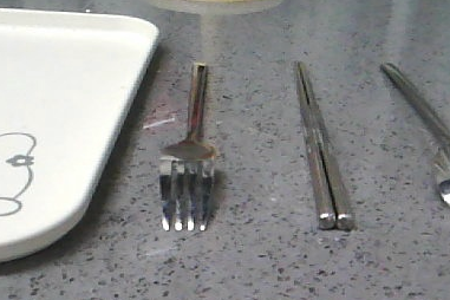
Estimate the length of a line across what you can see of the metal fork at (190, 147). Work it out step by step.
Physical span ≈ 2.0 cm
Edges: (165, 147), (213, 147)
Span in pixels = 213 - 165 = 48 px
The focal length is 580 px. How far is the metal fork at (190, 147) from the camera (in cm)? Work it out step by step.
Distance = focal length * physical span / span in pixels = 580 * 2.0 / 48 = 24.2 cm
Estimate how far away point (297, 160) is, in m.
0.284
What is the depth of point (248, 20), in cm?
46.7
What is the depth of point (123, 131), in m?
0.299
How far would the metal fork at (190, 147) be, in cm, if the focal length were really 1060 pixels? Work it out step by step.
Distance = focal length * physical span / span in pixels = 1060 * 2.0 / 48 = 44.2 cm
